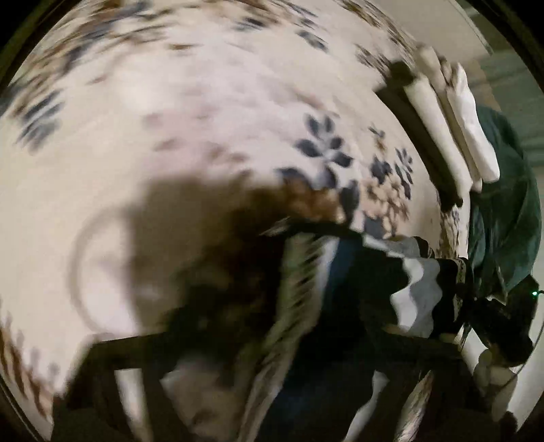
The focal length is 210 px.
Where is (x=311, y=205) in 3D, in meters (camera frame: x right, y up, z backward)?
(0.031, 0.022, -0.170)

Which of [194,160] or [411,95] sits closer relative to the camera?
[194,160]

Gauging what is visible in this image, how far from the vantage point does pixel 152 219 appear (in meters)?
0.116

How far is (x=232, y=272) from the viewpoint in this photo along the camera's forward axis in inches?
5.42

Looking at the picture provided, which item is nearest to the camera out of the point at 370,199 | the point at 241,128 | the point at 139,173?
the point at 139,173

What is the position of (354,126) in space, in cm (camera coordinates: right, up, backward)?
(9.4, 12.3, -20.7)

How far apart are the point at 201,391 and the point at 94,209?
0.144m

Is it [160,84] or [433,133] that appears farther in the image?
[433,133]

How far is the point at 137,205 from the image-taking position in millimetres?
112

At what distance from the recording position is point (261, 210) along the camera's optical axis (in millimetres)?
150

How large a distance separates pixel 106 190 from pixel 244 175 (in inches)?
3.87

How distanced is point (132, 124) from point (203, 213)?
0.087 metres

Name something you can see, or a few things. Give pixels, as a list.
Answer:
- dark green cloth [509, 204]

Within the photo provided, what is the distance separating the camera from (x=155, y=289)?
0.113 m

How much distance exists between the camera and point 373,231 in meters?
0.205

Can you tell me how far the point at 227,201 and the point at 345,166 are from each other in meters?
0.124

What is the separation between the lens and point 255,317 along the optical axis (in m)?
0.139

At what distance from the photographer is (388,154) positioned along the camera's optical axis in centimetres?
23.5
